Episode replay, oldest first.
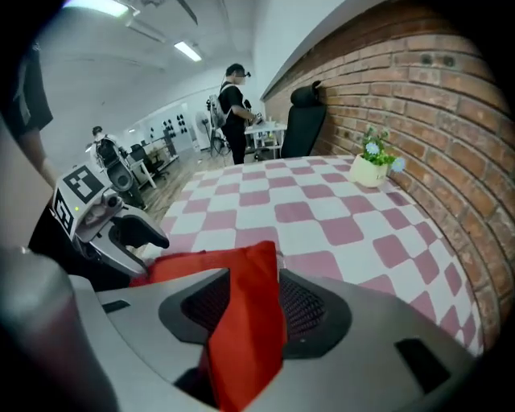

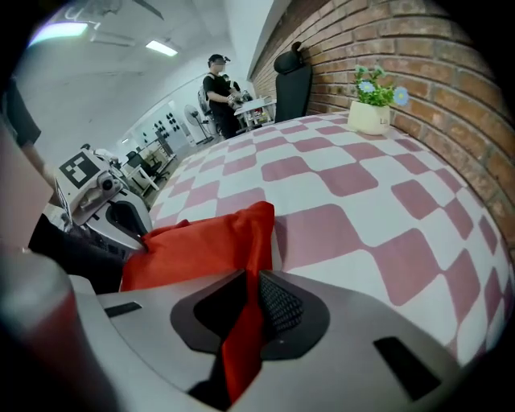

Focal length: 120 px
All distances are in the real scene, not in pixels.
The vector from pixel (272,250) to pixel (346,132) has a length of 36cm.
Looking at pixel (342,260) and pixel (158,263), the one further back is pixel (158,263).
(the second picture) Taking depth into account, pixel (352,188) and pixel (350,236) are 8cm apart.
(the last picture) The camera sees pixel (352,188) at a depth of 14cm.
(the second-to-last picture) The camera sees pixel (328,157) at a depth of 48cm.
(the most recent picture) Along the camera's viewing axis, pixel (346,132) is 25cm out.
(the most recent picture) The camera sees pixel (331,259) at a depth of 10cm.
